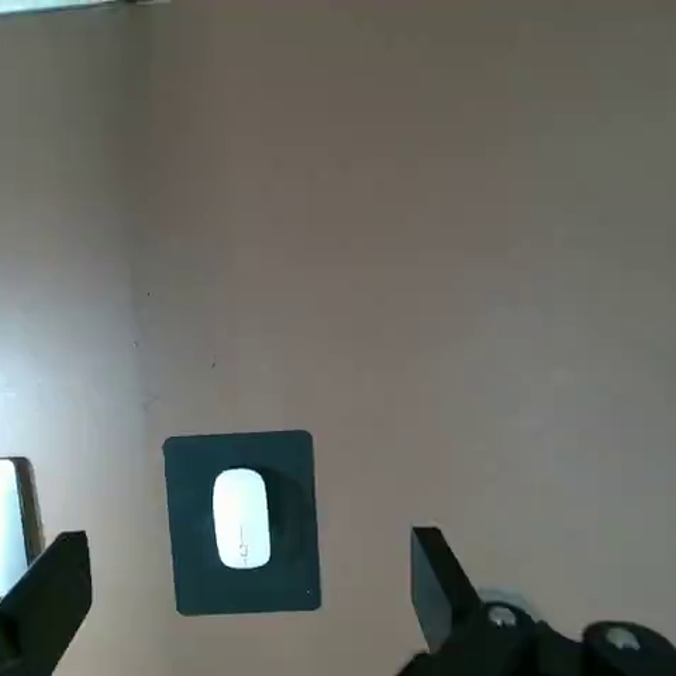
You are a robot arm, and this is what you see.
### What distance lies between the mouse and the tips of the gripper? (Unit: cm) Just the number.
44.8

